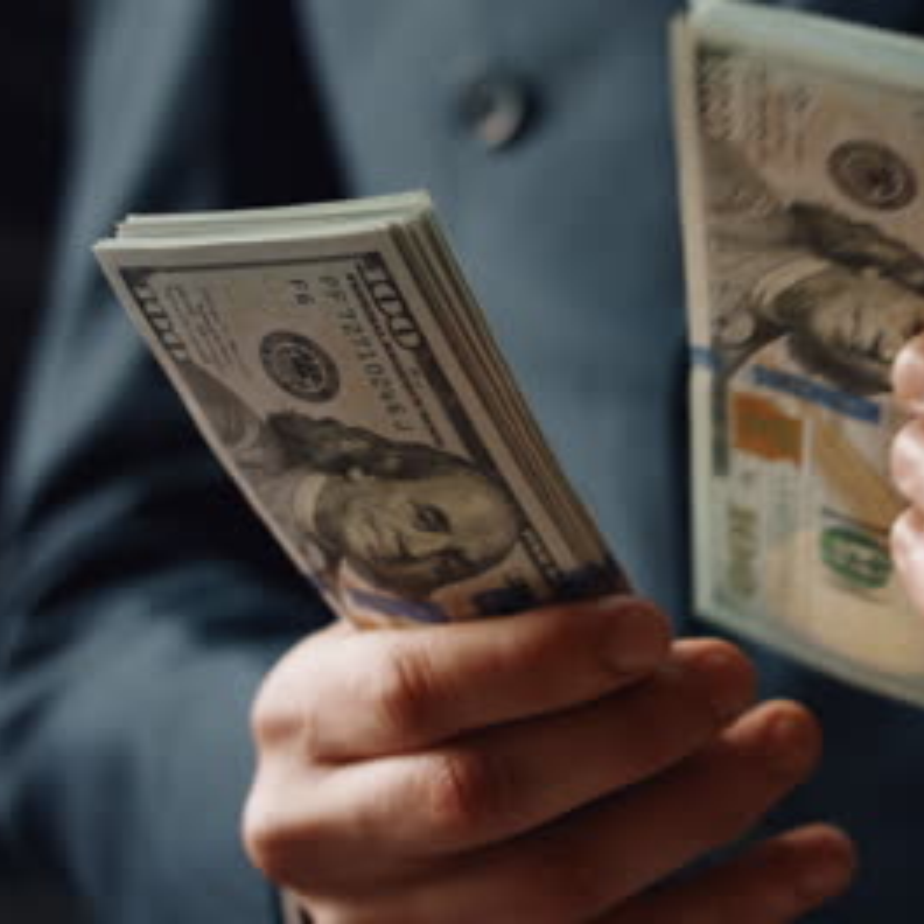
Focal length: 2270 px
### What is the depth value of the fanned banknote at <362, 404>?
42.8 cm.

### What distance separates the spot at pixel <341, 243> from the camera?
39.9 cm.

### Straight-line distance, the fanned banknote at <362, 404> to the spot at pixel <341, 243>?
4.0 cm.

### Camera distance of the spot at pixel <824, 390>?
45.3 cm.

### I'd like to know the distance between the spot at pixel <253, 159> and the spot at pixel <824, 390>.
25.2 cm.

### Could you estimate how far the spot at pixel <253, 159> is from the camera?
64.3 cm.

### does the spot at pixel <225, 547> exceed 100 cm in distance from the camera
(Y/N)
N.

